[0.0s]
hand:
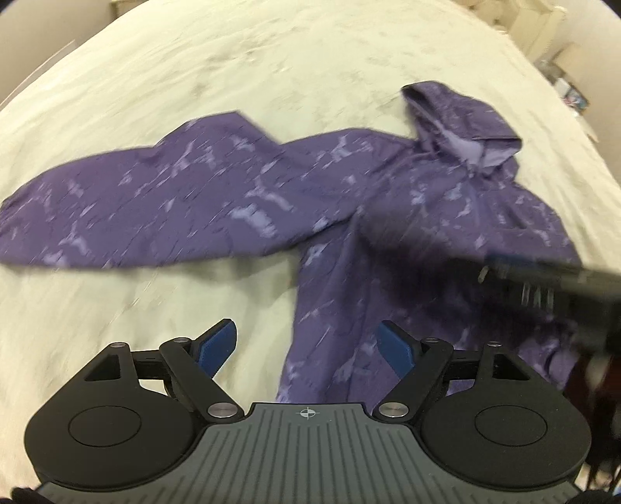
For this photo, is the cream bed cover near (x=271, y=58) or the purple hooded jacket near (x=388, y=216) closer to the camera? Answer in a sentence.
The purple hooded jacket is in front.
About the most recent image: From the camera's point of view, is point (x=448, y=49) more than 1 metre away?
No
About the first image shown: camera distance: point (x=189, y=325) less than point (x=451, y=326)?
Yes
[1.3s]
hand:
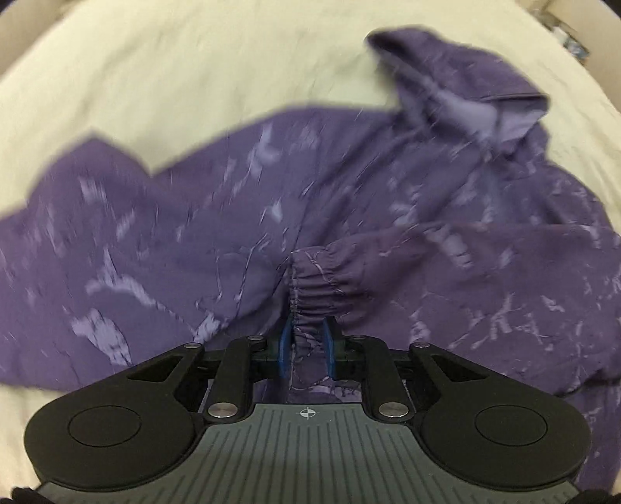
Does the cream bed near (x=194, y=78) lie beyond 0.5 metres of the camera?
No
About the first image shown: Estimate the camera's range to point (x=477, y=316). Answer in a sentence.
Point (x=477, y=316) sits about 0.264 metres away.
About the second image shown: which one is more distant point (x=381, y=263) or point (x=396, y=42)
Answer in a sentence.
Point (x=396, y=42) is farther.
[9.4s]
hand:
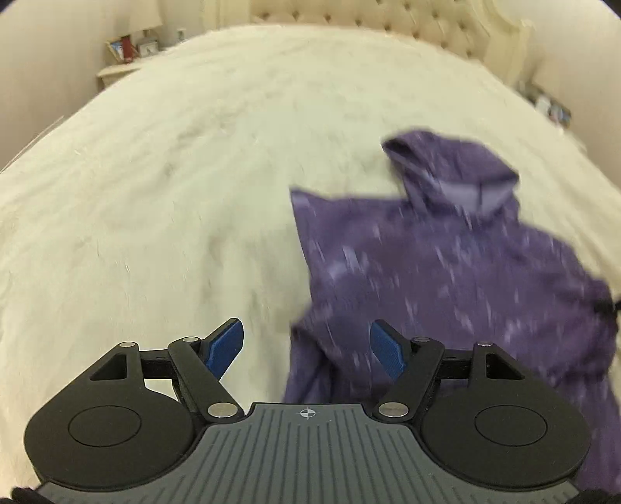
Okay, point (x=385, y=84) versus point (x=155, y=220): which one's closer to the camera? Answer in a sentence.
Point (x=155, y=220) is closer.
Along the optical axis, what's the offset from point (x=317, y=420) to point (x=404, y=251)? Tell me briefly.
0.221 metres behind.
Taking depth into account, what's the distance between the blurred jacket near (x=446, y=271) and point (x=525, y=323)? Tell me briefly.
approx 0.111 metres
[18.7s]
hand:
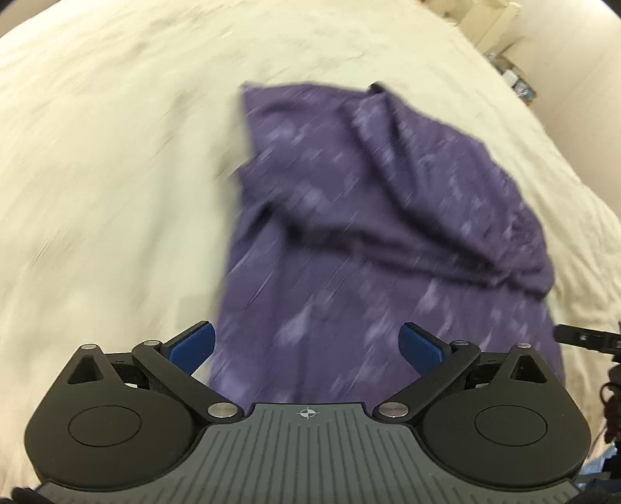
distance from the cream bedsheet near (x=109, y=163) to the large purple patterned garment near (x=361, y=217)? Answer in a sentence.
It comes to 0.181 metres.
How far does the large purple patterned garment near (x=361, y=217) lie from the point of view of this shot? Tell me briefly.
About 0.200 metres.
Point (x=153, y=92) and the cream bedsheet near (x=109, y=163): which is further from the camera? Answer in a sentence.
Point (x=153, y=92) is deeper.
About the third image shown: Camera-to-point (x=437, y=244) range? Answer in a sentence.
The camera is 0.295 metres from point (x=437, y=244).
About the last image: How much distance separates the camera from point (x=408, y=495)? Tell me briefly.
Looks like 0.036 metres.
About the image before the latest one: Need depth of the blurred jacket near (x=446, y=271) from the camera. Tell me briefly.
About 0.274 metres.
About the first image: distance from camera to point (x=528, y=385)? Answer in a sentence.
It's 0.058 metres away.
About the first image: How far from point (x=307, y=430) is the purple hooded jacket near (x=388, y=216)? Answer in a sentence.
My estimate is 0.262 metres.
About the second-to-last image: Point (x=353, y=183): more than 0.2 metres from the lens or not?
Yes
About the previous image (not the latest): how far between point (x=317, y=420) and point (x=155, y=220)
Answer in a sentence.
They're about 0.285 metres apart.
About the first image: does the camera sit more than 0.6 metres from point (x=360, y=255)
No
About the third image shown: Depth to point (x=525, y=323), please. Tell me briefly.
0.241 metres from the camera.
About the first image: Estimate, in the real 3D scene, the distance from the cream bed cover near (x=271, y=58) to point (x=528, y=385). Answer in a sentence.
I get 0.527 metres.
